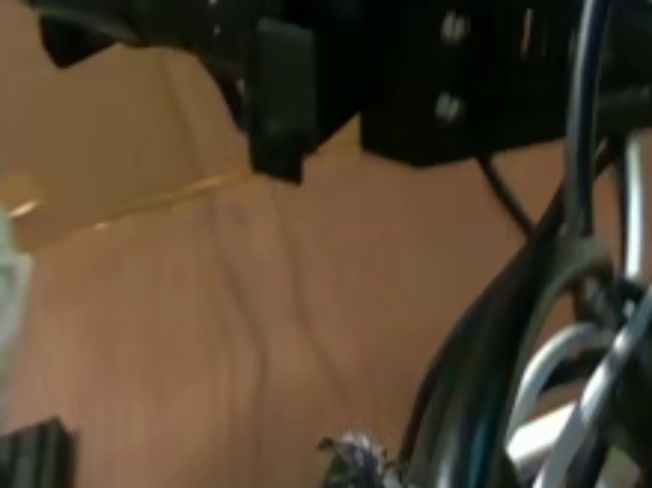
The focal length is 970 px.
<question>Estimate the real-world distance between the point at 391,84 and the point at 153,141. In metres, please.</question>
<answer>0.839 metres</answer>
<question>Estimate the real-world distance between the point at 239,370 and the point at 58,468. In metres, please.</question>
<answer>0.147 metres</answer>
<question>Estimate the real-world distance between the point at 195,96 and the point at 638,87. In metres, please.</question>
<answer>0.849 metres</answer>
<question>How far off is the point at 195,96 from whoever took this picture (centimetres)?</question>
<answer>103.4 centimetres</answer>
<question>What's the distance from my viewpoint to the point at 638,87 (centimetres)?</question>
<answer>22.1 centimetres</answer>
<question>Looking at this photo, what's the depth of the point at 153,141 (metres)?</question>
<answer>1.046 metres</answer>
